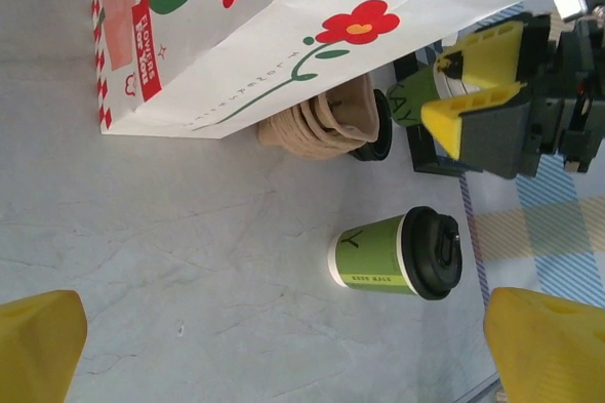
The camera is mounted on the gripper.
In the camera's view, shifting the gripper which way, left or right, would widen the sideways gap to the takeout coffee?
left
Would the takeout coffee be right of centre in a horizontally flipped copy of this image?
no
